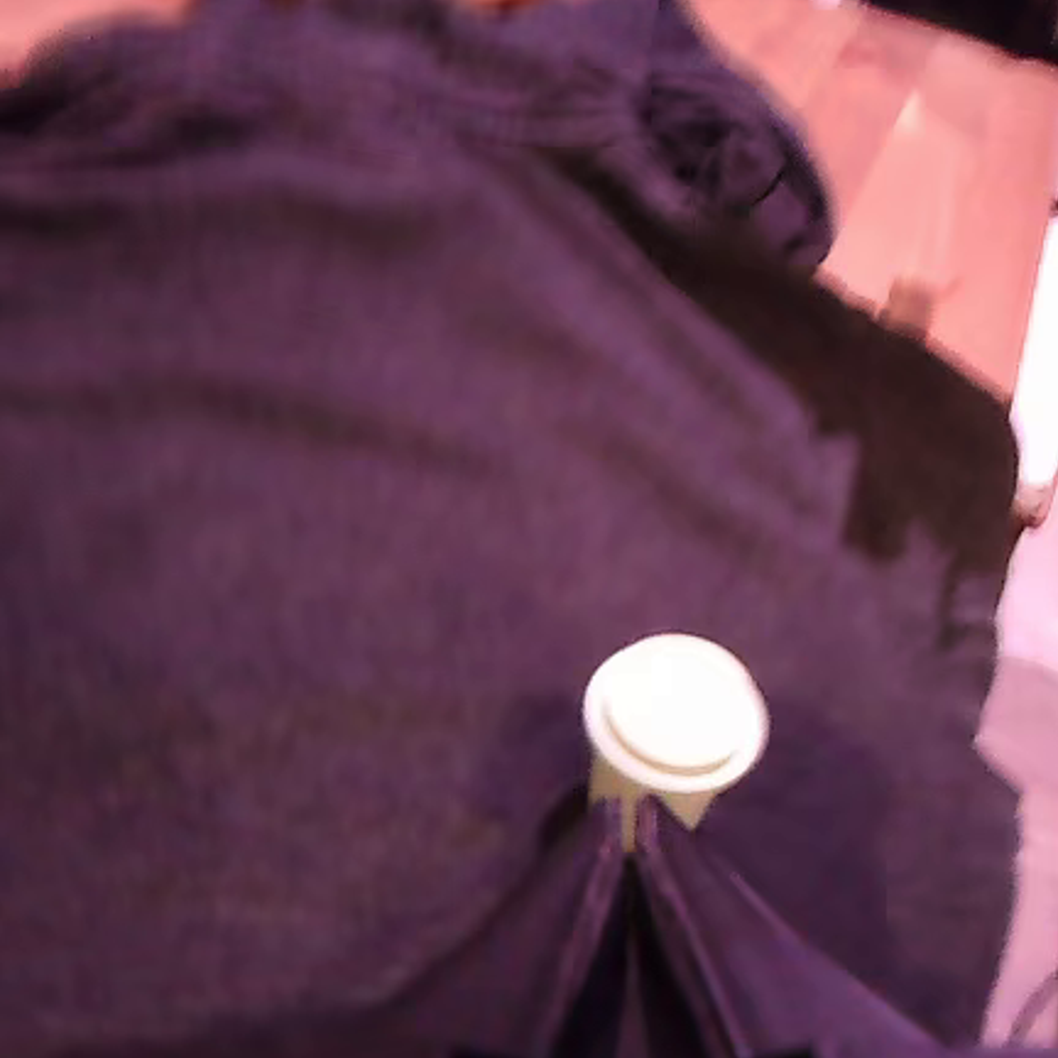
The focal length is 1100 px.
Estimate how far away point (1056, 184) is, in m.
0.55
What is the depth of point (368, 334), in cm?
33.3
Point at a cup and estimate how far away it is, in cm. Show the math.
Pixel: (674, 706)
Edges: (591, 786), (747, 672)
Size in the image = √((747 − 591)² + (786 − 672)²) = 193 px
Actual size ≈ 4.1 cm
Distance from the camera = focal length × actual size / size in the image = 1100 × 4.1 / 193 = 23.4 cm
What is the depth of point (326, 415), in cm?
31.4
